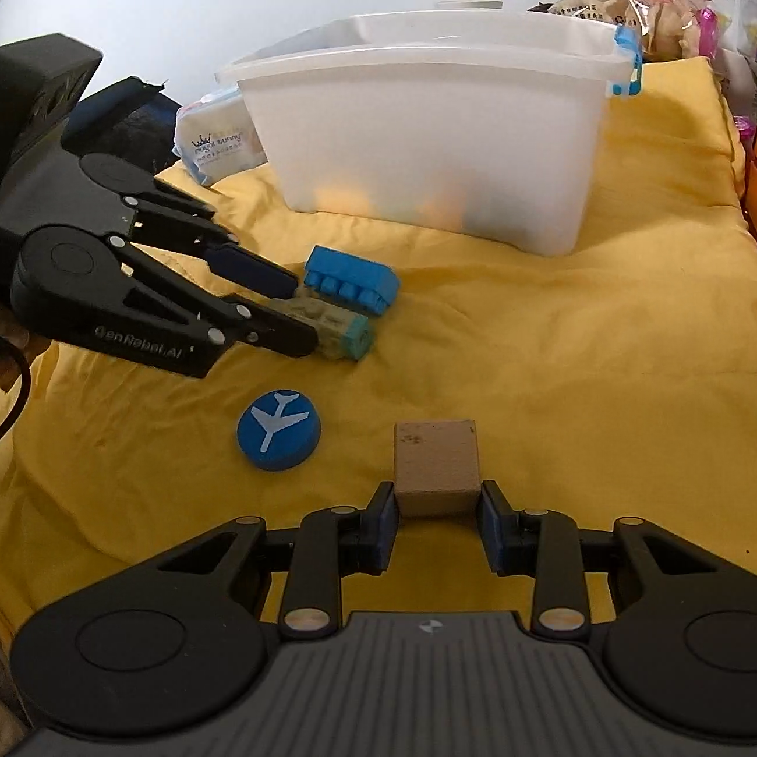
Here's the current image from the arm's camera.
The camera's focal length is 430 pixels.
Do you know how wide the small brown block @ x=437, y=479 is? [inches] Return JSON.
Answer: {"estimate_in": 1.0}
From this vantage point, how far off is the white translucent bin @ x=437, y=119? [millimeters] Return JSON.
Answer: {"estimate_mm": 213}
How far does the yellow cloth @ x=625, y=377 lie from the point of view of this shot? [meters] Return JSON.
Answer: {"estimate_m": 0.195}
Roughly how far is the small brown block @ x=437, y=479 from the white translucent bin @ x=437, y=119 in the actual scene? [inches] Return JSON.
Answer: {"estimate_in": 7.9}
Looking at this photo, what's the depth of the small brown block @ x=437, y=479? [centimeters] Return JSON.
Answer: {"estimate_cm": 13.2}
